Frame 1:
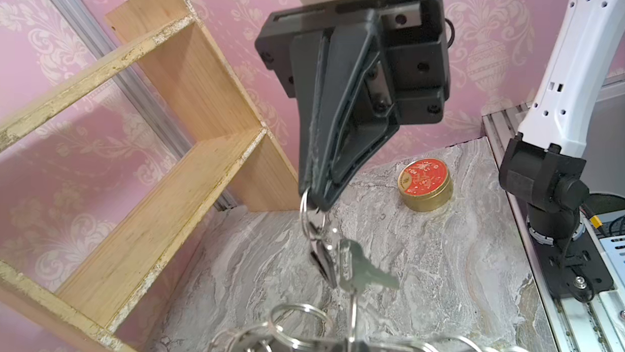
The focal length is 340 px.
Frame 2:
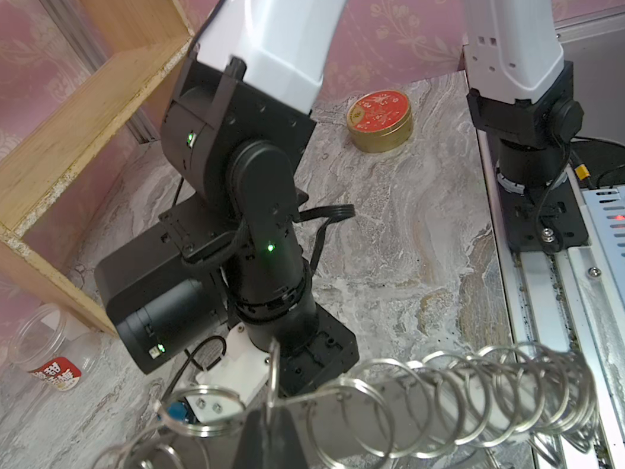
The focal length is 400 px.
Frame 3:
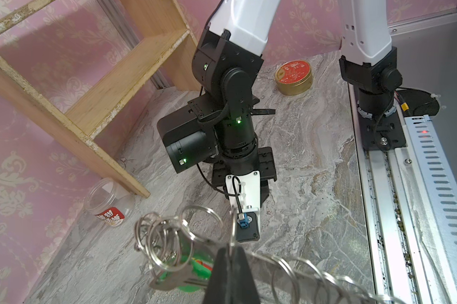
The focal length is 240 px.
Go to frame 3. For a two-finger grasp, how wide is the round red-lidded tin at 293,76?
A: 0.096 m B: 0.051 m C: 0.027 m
A

